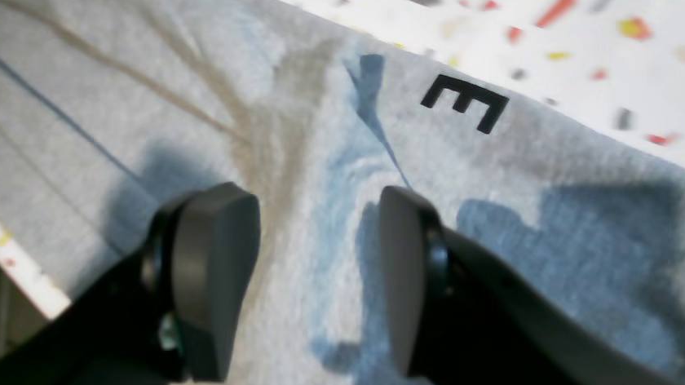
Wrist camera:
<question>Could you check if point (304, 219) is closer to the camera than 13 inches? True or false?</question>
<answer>true</answer>
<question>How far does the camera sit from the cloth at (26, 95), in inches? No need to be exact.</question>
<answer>12 inches</answer>
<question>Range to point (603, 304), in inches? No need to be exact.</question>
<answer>8 inches</answer>
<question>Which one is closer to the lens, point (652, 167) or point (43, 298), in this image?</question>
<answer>point (652, 167)</answer>
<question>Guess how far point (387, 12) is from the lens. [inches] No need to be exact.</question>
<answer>11 inches</answer>
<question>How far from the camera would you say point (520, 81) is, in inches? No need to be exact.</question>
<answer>10 inches</answer>
